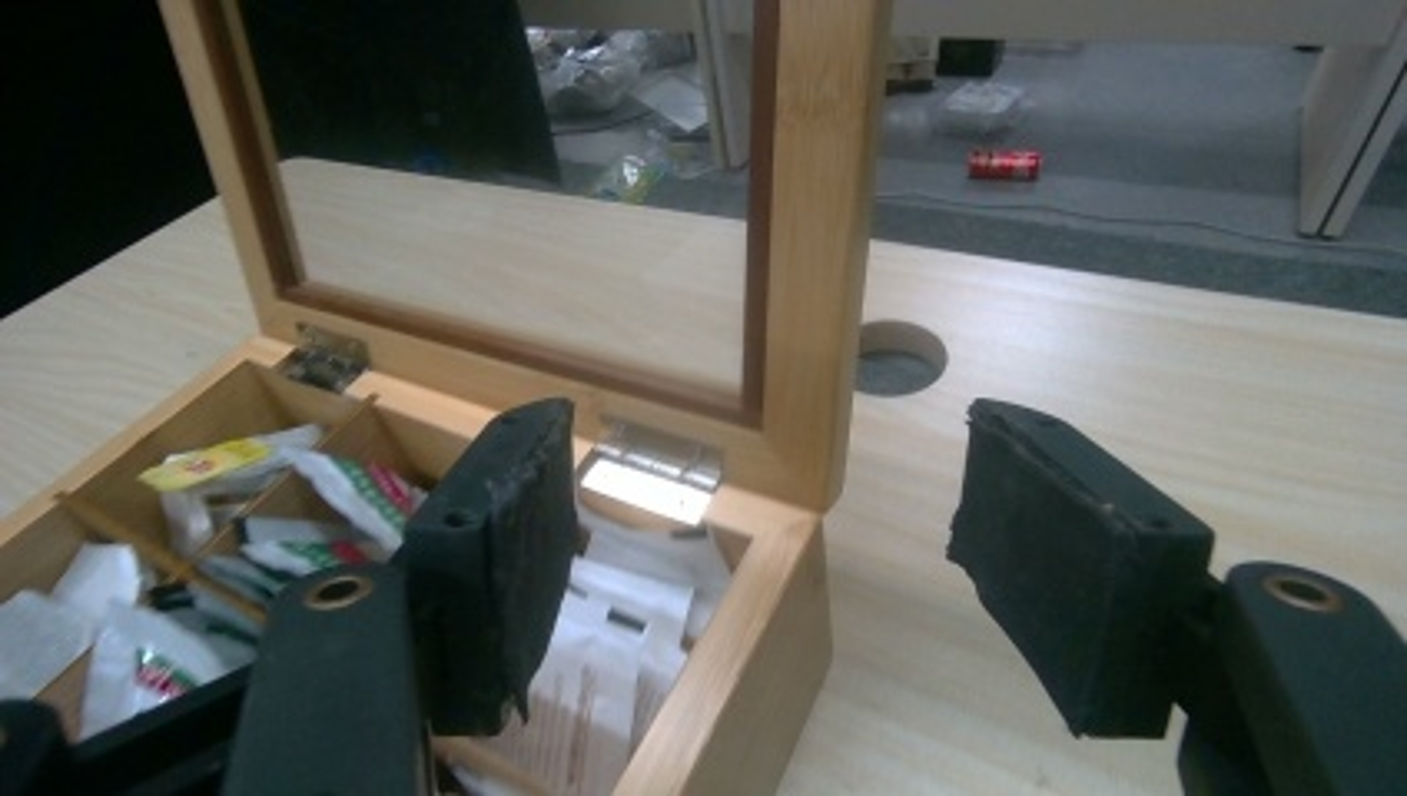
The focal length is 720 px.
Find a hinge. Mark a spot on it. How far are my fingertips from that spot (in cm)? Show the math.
Where the fingertips would meet: at (759, 440), depth ≈ 11.2 cm
Hinge: at (323, 363), depth ≈ 25.2 cm
Forward = object depth - fingertip depth = 25.2 - 11.2 = 14.0 cm
Right of the fingertips ≈ -14.2 cm
Down from the fingertips ≈ -1.9 cm
Straight-line distance = √(forward² + right² + down²) = √(14.0² + (-14.2)² + (-1.9)²) = 20.0 cm
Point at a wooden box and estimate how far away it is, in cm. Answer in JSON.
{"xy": [612, 339], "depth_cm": 19.8}
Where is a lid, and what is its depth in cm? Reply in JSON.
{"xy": [516, 293], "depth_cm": 21.2}
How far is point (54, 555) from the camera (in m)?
0.222
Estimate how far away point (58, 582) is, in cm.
21.6
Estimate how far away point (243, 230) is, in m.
0.251
